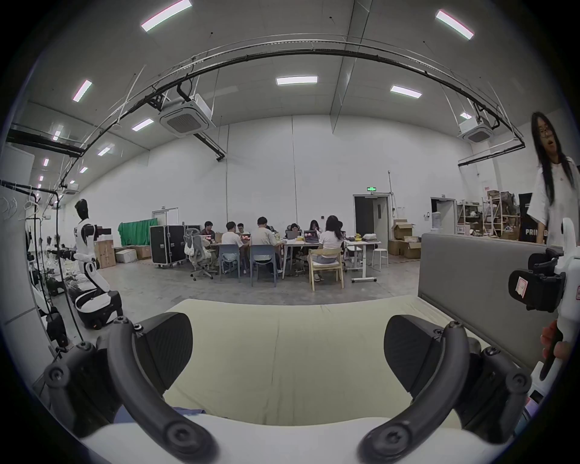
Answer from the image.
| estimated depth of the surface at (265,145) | 577 centimetres. |
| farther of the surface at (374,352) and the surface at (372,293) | The surface at (372,293). |
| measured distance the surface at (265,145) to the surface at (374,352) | 652 centimetres. |
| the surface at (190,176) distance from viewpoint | 598 centimetres. |
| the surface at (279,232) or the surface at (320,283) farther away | The surface at (279,232). |
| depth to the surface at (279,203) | 585 centimetres. |
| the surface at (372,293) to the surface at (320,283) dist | 102 centimetres. |
